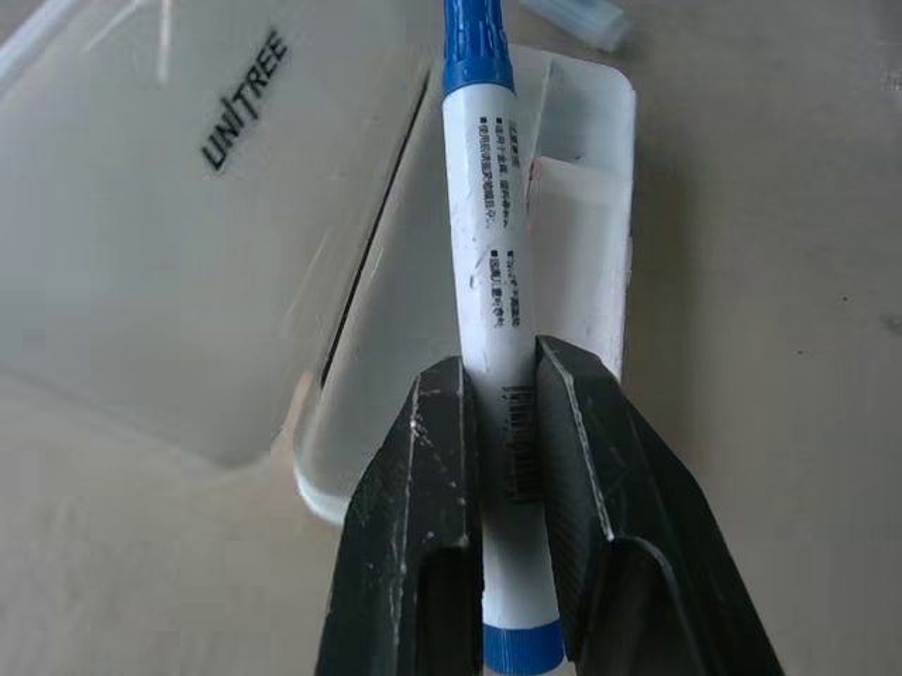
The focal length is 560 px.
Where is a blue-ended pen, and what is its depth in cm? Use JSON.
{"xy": [489, 233], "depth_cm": 9.9}
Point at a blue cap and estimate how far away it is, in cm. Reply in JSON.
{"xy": [477, 59], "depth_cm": 10.7}
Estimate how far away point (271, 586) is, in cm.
14.0
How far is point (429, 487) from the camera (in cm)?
6.2
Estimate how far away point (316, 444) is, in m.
0.155
